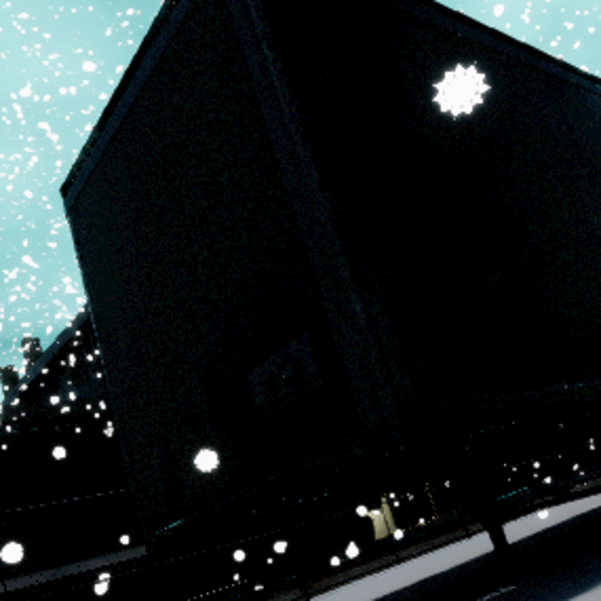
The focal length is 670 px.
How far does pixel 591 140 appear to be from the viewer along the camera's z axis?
5452 mm

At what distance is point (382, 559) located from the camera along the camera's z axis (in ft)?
38.7

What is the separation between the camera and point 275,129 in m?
3.36

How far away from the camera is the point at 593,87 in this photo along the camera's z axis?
597 centimetres

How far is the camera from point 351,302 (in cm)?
299

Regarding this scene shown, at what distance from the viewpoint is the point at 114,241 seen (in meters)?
4.76

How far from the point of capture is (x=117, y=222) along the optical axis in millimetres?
4734

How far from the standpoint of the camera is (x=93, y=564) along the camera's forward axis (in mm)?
13057
